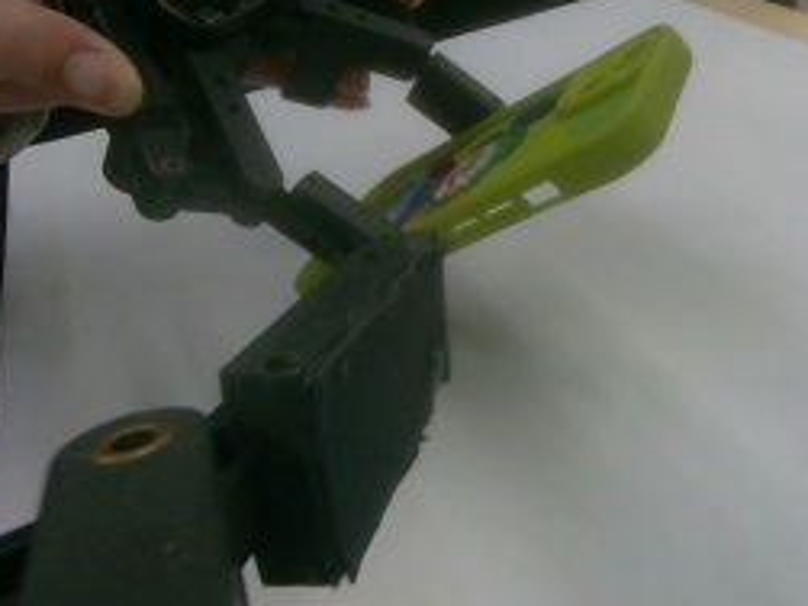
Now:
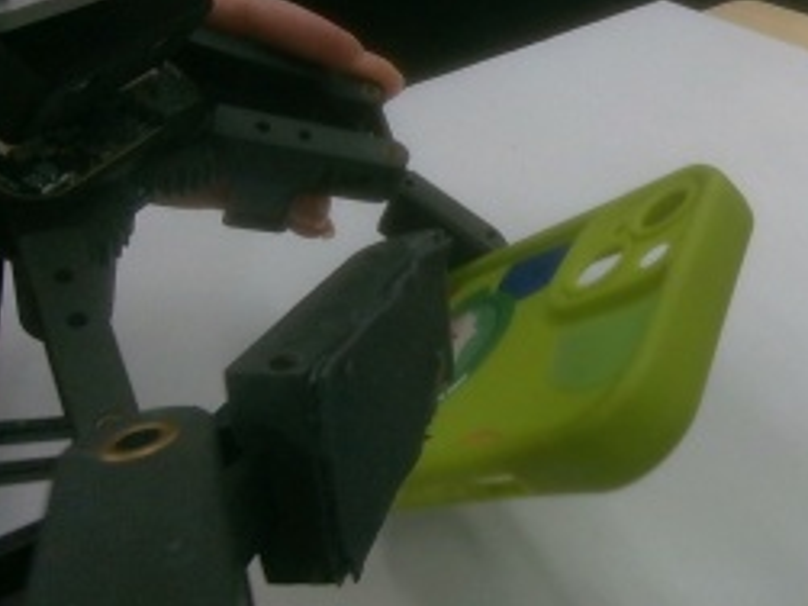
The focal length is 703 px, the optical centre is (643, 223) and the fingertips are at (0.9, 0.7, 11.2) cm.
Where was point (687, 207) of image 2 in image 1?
[649, 47]
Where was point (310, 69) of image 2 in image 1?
out of view
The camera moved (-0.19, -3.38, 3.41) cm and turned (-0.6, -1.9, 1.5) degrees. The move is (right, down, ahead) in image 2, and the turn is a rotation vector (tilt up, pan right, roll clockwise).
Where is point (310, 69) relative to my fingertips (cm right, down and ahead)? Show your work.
Same point in image 1: out of view, so can't triangulate
Depth: about 19.3 cm
Right of the camera = (x - centre x) * depth / focal length = (310 - 643) * 19.3 / 703 = -9.1 cm
Down from the camera = (y - centre y) * depth / focal length = (69 - 223) * 19.3 / 703 = -4.2 cm
From the fingertips = (right, down, depth) - fingertips = (-9.1, -4.2, 19.3) - (0.9, 0.7, 11.2) = (-10.0, -4.9, 8.1) cm
Would closing now pinch that exact spot? no
